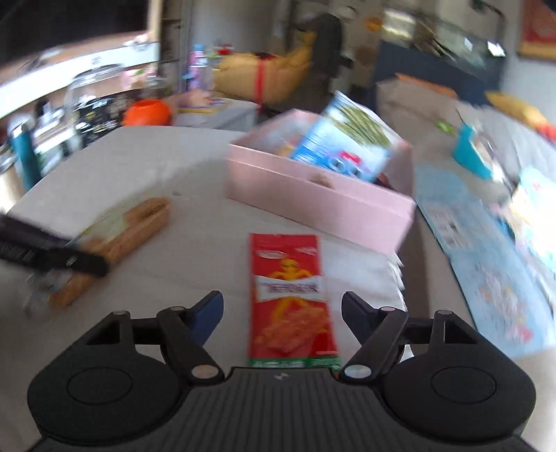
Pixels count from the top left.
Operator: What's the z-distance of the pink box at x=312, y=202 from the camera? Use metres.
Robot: About 0.247 m.
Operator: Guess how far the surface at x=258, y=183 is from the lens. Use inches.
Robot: About 10.2 in.
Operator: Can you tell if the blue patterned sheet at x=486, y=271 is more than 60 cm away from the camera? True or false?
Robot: False.
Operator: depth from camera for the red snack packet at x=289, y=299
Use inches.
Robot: About 7.5 in.
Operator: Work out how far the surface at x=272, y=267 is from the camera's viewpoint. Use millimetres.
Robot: About 212 mm.
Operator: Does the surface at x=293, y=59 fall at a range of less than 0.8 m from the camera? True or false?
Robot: False.
